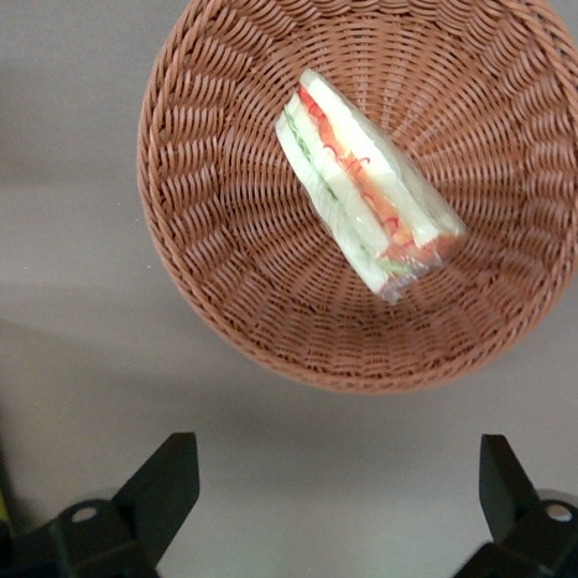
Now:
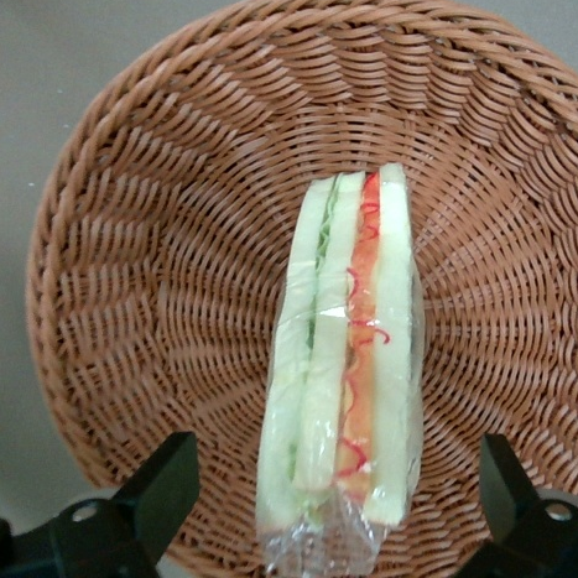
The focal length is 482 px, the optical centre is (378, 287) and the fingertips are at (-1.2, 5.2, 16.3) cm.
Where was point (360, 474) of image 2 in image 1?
[400, 226]
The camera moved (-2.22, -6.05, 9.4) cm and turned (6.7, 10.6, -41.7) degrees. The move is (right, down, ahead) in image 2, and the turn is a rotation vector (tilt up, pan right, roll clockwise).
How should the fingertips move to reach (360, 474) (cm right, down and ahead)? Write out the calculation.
Same point in image 1: (400, 226)
Lens distortion: small
Corrected for the turn = (400, 226) rotated by (-6.7, -10.6, 41.7) degrees = (334, 277)
Parallax in y = 277 - 474 = -197 px
Pixels from centre = 277 - 287 = -10 px
Depth = (focal length * move down - pixels from centre * move ahead) / parallax = (482 * (-6.05) - (-10) * 9.4) / (-197) = (-2916.1 - (-94)) / (-197) = -2822.1 / (-197) = 14.3 cm
Right of the camera = (x - centre x) * depth / focal length = (360 - 378) * 14.3 / 482 = -0.5 cm
Down from the camera = (y - centre y) * depth / focal length = (474 - 287) * 14.3 / 482 = 5.5 cm
From the fingertips = (right, down, depth) - fingertips = (-0.5, 5.5, 14.3) - (-1.2, 5.2, 16.3) = (0.7, 0.3, -2.0) cm
Between the fingers? yes
